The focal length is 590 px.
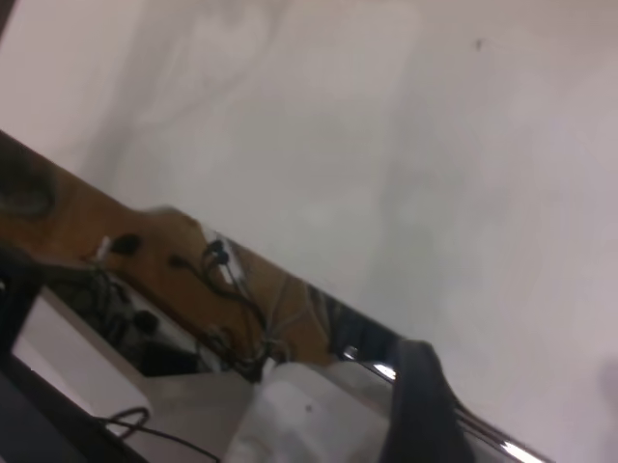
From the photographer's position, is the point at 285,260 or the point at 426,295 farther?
the point at 285,260

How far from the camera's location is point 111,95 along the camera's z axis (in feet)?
2.297

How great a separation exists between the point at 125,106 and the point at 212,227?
207 millimetres

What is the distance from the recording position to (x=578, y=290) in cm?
41.0

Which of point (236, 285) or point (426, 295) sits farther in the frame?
point (236, 285)

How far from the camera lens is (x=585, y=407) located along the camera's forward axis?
39.7 cm

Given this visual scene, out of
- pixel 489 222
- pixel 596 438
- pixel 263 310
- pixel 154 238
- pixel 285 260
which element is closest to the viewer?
pixel 596 438

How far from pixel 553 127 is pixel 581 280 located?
0.371ft

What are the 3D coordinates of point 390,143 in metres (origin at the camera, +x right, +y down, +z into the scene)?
(0.074, -0.080, 0.501)

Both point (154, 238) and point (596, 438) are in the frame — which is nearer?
point (596, 438)

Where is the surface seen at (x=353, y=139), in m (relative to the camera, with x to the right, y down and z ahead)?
(0.044, -0.086, 0.520)

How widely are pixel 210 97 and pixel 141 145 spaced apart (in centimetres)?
10.3

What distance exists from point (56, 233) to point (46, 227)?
0.068 meters

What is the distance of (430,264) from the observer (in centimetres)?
46.7

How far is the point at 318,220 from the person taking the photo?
526mm

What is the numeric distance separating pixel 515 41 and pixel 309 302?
124.9 cm

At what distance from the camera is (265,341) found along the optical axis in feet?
5.610

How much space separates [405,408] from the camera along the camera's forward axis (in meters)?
0.096

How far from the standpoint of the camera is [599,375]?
396 millimetres

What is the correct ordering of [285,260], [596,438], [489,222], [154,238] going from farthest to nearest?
[154,238] > [285,260] > [489,222] > [596,438]

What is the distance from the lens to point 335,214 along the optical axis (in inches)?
20.40

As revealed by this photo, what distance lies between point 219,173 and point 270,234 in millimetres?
94

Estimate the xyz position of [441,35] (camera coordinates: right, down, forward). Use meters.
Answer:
(0.115, -0.168, 0.492)
